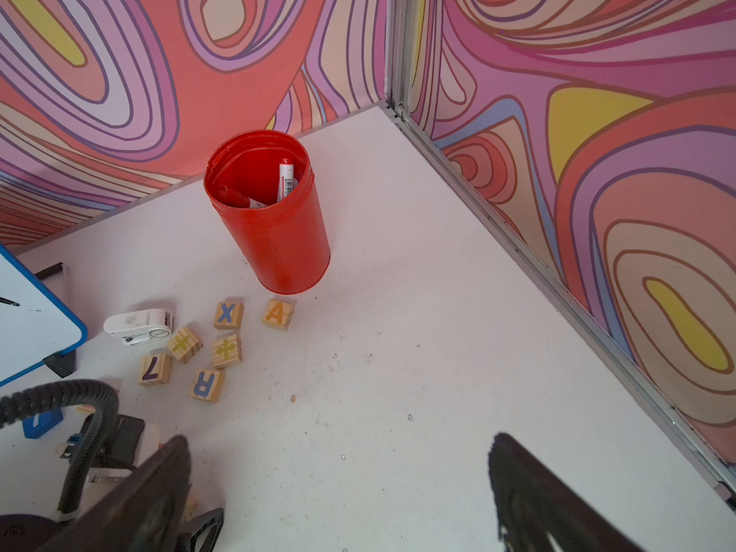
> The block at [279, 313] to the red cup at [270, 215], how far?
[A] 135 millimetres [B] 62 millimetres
A
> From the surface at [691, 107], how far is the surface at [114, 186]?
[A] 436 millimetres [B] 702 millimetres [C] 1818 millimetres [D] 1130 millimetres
B
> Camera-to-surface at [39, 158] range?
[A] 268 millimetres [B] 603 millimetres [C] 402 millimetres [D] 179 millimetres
C
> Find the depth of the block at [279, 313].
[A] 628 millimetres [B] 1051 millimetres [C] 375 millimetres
C
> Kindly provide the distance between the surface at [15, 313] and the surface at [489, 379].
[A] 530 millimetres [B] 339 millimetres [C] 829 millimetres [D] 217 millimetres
A
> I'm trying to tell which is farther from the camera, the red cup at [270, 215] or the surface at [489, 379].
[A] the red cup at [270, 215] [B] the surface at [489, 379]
B
